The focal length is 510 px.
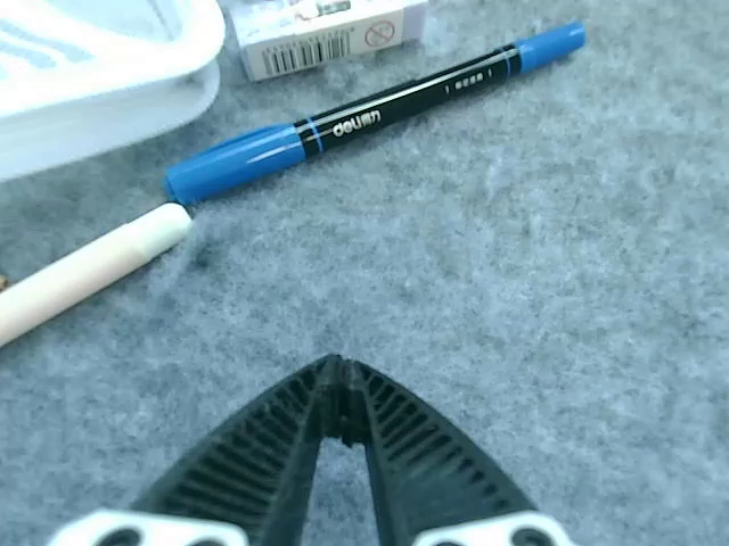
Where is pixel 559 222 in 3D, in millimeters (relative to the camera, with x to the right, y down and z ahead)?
(55, -16, 156)

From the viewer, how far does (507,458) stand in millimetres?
137

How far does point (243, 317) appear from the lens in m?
0.14

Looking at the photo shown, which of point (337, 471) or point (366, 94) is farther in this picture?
point (366, 94)

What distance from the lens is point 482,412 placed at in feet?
0.46

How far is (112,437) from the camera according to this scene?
0.442 ft

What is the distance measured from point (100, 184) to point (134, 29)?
0.06 m

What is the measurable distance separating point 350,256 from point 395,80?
0.204 ft

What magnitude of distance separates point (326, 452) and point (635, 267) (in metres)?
0.10

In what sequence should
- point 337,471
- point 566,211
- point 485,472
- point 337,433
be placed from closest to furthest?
point 485,472, point 337,433, point 337,471, point 566,211

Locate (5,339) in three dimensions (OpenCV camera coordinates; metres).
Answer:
(-0.097, 0.017, 0.134)

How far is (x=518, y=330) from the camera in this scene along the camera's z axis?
5.76 inches

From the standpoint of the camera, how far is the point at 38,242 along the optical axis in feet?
0.49

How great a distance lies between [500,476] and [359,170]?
0.10m

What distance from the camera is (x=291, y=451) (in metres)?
0.09

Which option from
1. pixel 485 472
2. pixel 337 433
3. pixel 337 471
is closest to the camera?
pixel 485 472

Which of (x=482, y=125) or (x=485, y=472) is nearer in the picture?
(x=485, y=472)

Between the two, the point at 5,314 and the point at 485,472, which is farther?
the point at 5,314

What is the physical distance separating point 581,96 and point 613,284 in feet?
0.21

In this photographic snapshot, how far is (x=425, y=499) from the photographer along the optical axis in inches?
3.22

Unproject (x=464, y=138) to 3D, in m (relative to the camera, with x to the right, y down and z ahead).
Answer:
(0.027, -0.043, 0.163)

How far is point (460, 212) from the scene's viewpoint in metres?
0.15

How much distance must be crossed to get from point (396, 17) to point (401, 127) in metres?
0.03
